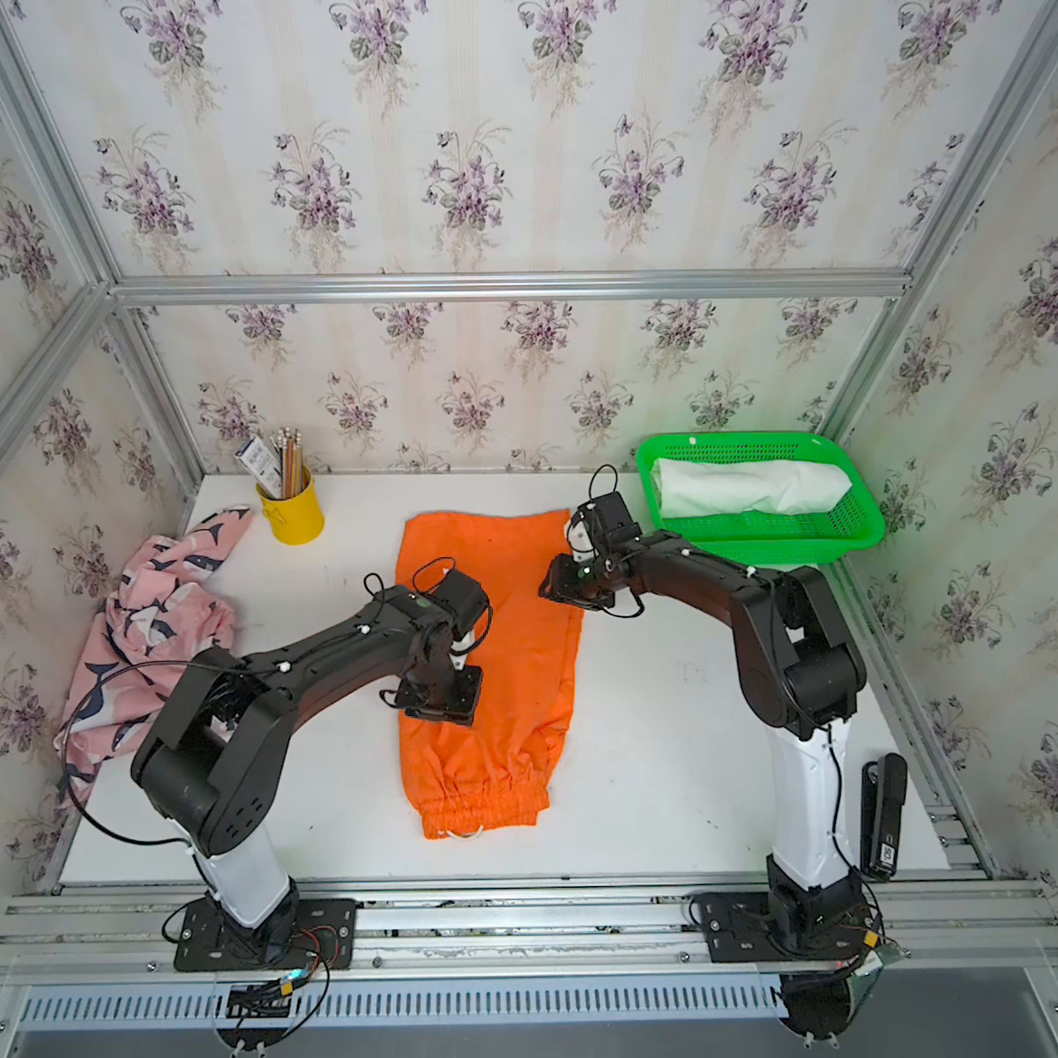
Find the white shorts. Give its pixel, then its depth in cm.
(680, 488), 112.7 cm
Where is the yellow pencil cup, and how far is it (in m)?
(297, 519), 1.065 m
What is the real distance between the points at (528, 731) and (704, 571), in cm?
35.8
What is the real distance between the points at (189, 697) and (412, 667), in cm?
22.0
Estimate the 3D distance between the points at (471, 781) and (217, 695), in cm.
43.2
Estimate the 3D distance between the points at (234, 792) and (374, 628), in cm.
18.8
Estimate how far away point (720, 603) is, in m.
0.639
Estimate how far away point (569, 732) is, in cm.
90.4
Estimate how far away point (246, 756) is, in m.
0.453
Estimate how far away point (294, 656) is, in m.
0.532
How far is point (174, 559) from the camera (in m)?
0.995
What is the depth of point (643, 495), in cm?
110.2
